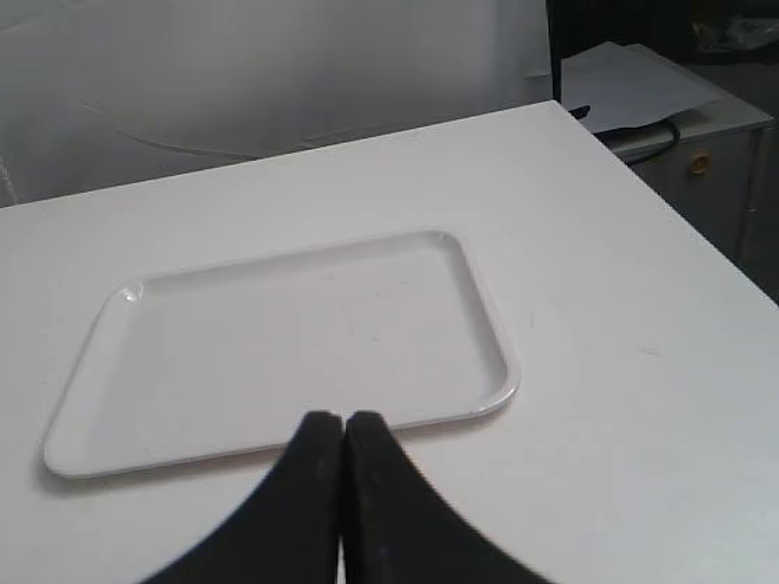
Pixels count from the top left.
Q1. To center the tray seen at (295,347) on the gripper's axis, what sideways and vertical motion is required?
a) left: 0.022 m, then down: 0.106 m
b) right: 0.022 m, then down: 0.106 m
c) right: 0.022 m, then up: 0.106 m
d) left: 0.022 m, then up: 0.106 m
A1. a

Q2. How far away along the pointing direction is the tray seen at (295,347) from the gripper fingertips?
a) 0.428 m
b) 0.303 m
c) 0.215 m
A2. b

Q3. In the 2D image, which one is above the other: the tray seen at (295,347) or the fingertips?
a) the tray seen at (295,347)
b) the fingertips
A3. a

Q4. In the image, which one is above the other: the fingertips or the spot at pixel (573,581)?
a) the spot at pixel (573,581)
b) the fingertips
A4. b

